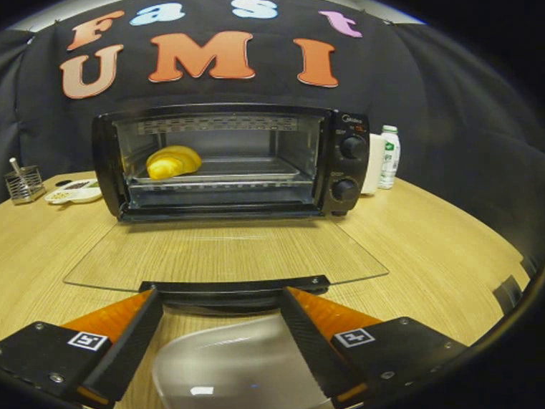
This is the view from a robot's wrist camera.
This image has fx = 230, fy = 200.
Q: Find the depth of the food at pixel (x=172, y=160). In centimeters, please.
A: 27.5cm
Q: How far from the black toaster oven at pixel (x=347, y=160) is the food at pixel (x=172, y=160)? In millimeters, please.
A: 221mm
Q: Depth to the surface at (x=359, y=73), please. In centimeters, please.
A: 77.1cm
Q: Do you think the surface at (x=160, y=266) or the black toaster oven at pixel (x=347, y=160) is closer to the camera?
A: The surface at (x=160, y=266)
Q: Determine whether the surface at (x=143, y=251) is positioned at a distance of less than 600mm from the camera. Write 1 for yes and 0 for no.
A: 1
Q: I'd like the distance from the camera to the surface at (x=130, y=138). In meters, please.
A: 0.274m
